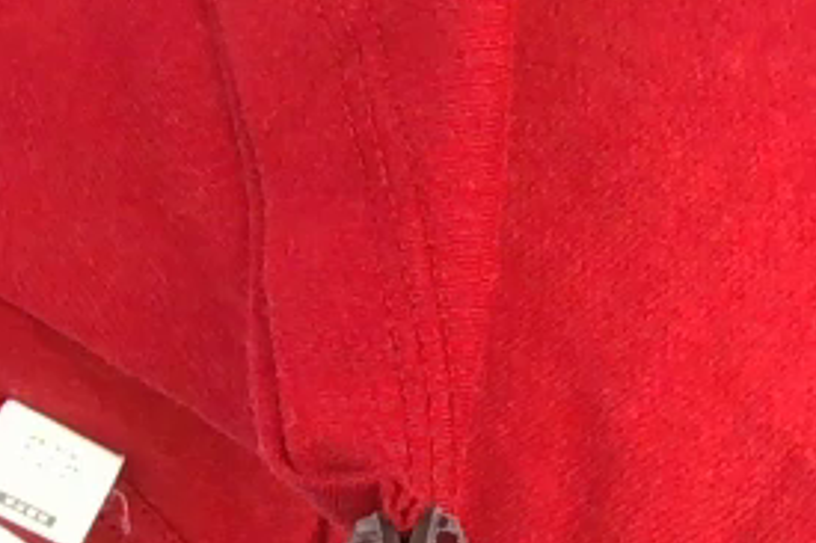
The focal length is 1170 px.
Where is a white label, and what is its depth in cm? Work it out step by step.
Location: (40, 476)
Edges: (17, 522), (64, 429)
Apparent size = sqrt((64 - 17)^2 + (522 - 429)^2) = 104 px
Real size ≈ 2.1 cm
Depth = focal length * real size / apparent size = 1170 * 2.1 / 104 = 23.6 cm
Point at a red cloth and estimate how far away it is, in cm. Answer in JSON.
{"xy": [734, 137], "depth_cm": 22.4}
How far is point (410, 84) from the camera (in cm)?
19.1
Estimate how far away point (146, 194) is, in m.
0.220
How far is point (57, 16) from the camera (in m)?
0.217
